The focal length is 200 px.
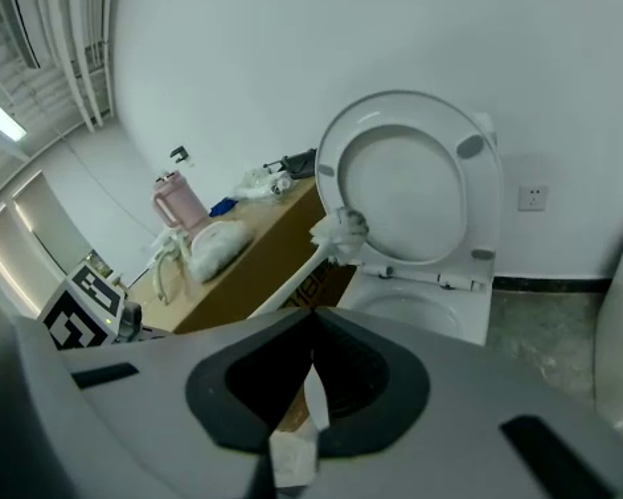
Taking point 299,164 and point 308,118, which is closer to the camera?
point 308,118

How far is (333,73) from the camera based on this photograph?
0.41 metres

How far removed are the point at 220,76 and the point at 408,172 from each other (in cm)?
87.7

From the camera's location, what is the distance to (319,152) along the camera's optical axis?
1.241 ft

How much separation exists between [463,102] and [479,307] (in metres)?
0.46

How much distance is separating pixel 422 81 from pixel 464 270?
0.44 m

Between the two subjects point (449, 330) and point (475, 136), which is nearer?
point (475, 136)

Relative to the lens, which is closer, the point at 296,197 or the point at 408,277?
the point at 408,277

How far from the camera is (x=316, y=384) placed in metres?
0.42

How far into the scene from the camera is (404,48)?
0.935ft

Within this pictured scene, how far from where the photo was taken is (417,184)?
0.31 meters

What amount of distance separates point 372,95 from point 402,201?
199 millimetres

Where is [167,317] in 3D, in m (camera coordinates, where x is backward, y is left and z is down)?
(-0.396, 0.322, 0.164)

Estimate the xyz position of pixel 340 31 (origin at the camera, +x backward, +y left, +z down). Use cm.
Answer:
(-31.3, -7.6, -53.4)

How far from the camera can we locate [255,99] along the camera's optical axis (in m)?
0.62

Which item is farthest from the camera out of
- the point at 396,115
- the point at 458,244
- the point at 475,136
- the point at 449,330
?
the point at 449,330

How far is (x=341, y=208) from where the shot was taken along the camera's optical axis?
11.35 inches

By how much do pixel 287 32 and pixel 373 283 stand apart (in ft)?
2.53

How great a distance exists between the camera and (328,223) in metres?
0.28

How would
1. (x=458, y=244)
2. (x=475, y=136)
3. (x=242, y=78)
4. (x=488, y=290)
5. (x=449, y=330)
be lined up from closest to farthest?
1. (x=475, y=136)
2. (x=458, y=244)
3. (x=488, y=290)
4. (x=449, y=330)
5. (x=242, y=78)

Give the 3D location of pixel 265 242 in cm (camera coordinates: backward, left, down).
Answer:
(-47.8, 11.2, -1.5)

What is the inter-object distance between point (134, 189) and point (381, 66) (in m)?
3.80

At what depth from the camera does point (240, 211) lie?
2.451 ft
